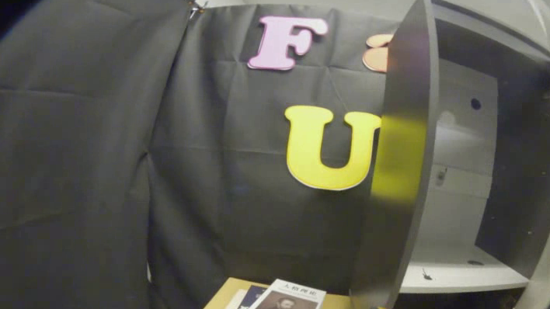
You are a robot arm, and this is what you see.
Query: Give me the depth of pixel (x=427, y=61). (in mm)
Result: 347 mm.
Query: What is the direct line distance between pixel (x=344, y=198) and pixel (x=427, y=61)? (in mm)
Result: 606 mm.
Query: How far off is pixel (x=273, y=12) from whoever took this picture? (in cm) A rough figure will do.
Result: 93 cm.
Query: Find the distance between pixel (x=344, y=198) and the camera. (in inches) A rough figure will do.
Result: 33 in.
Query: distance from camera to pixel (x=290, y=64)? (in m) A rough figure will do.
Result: 0.89 m.
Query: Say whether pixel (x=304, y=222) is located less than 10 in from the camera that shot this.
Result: No.
